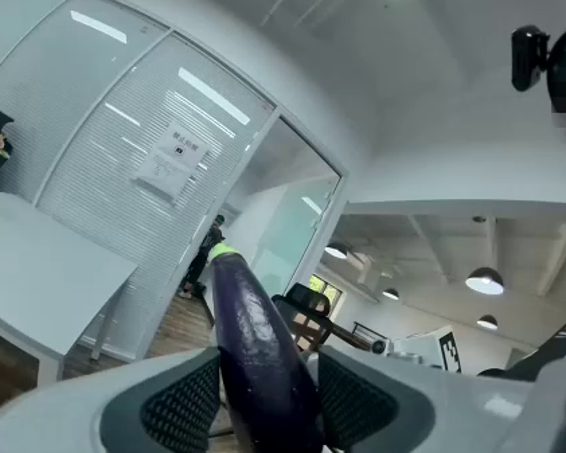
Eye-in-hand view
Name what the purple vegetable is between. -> The two dark gripper fingers
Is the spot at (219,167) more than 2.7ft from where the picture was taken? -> yes
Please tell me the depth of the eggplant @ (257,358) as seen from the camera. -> ~0.3ft
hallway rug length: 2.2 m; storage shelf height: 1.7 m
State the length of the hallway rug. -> 2.2 m
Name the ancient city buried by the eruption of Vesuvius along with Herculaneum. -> Pompeii
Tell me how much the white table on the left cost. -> Can't tell from the photo
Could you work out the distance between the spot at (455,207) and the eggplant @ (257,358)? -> ~6.3ft
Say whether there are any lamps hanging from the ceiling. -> Yes, there are lamps hanging from the ceiling.
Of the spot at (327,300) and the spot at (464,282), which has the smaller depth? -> the spot at (327,300)
